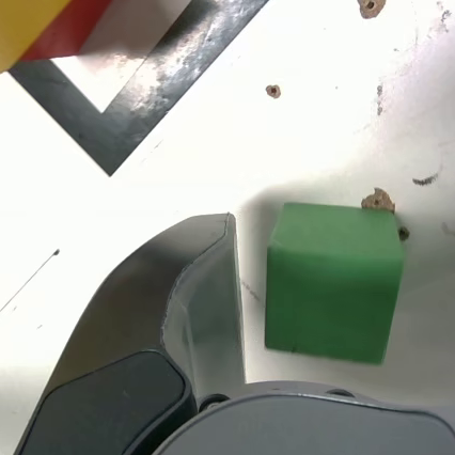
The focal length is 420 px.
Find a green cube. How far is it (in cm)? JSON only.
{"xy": [333, 294], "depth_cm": 12.8}
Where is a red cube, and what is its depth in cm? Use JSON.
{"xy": [67, 30], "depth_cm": 13.0}
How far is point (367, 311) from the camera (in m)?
0.13
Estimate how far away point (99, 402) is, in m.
0.07
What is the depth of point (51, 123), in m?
0.17
